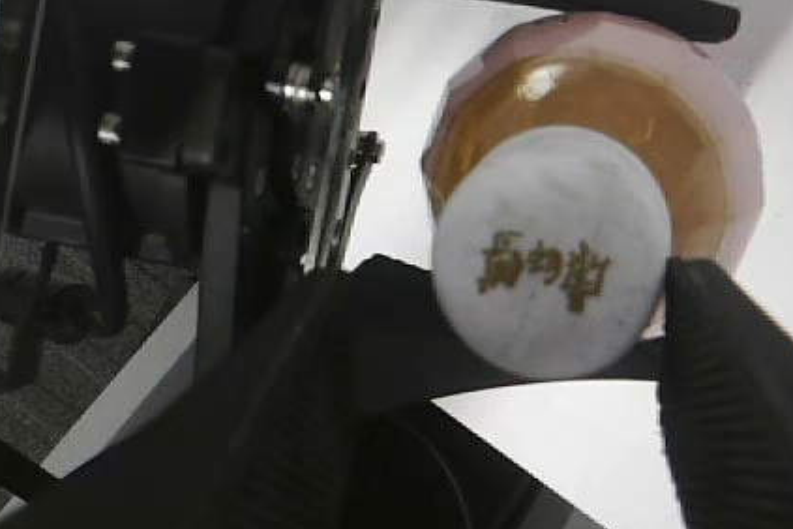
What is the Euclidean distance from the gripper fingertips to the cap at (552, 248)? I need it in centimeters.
Approximately 1.6 centimeters.
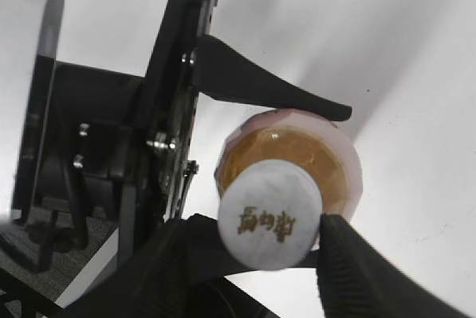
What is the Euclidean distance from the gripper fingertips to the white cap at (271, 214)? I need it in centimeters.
Approximately 1.8 centimeters.
